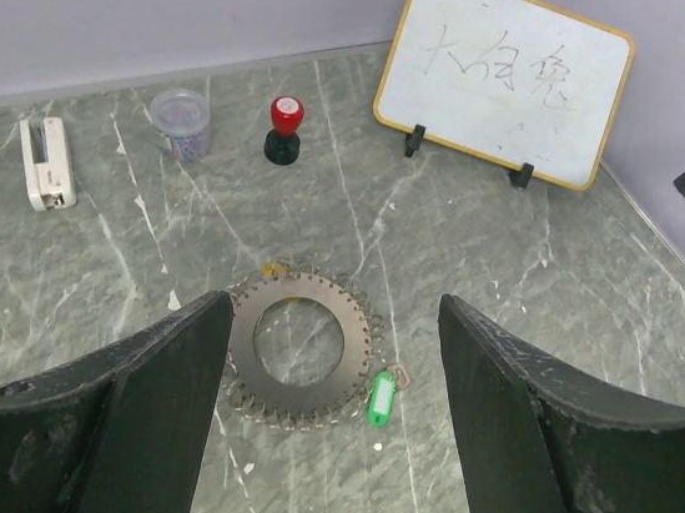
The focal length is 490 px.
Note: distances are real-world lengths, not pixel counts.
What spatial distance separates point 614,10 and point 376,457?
2.198 ft

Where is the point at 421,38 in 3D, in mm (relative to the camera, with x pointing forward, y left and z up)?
(597, -98, 272)

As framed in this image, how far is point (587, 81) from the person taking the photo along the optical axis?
0.609 m

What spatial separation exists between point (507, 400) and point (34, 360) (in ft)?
1.446

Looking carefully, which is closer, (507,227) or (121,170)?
(121,170)

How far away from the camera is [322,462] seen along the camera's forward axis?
0.419 m

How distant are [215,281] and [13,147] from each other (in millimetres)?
258

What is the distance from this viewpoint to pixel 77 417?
0.069 m

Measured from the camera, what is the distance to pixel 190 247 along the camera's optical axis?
49.3 cm

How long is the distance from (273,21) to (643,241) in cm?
56.4

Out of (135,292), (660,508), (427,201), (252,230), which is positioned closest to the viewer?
(660,508)

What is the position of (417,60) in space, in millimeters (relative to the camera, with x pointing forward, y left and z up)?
(598, -93, 244)

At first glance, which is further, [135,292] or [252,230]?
[252,230]

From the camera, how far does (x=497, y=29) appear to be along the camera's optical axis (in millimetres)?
601

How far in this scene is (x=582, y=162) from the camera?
61.4cm

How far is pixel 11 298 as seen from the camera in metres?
0.433

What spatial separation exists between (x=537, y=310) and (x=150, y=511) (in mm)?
516

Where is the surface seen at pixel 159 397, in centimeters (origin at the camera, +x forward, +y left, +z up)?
(9.6, 3.6, -2.7)

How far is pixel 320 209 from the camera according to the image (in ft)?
1.798

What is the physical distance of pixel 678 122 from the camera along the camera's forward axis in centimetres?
63.1

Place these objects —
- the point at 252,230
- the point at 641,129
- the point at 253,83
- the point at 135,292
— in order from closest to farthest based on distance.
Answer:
the point at 135,292 → the point at 252,230 → the point at 253,83 → the point at 641,129

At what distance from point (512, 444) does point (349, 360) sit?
39.4 cm

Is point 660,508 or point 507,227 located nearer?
point 660,508
